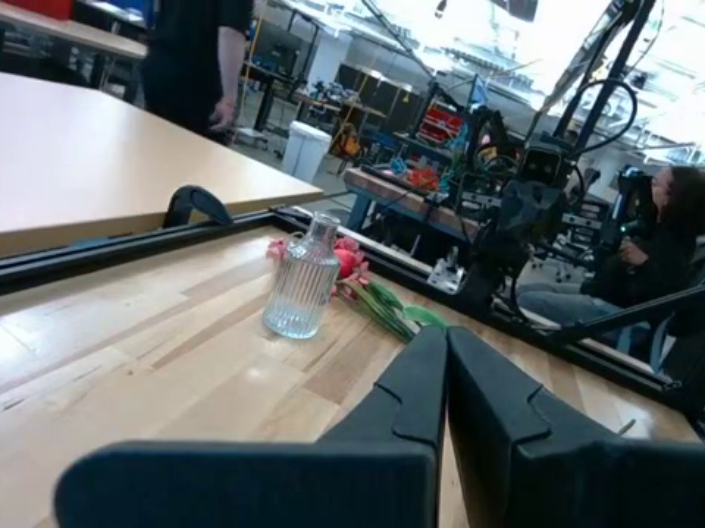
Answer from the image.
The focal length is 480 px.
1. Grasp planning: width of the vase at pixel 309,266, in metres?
Something like 0.06 metres.
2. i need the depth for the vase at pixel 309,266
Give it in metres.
The camera is 0.48 metres from the vase at pixel 309,266.
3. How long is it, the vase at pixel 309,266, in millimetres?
I'd say 132 millimetres.
